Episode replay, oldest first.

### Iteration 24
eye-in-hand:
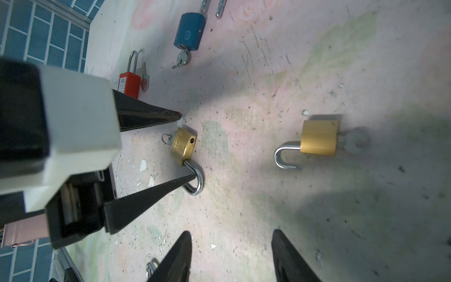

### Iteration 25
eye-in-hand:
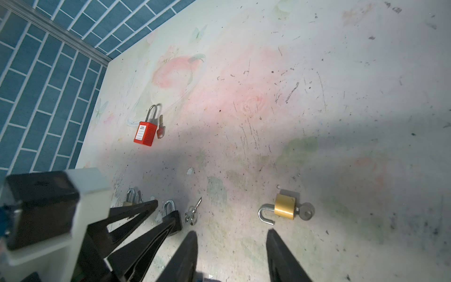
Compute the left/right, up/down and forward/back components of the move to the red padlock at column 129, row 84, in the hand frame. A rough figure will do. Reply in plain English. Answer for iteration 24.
To get to the red padlock at column 129, row 84: 17 centimeters to the left, 6 centimeters up and 23 centimeters forward.

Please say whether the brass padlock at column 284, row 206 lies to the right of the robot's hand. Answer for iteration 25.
Yes.

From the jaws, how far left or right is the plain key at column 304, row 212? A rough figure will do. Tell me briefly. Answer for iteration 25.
8 centimeters to the right or so.

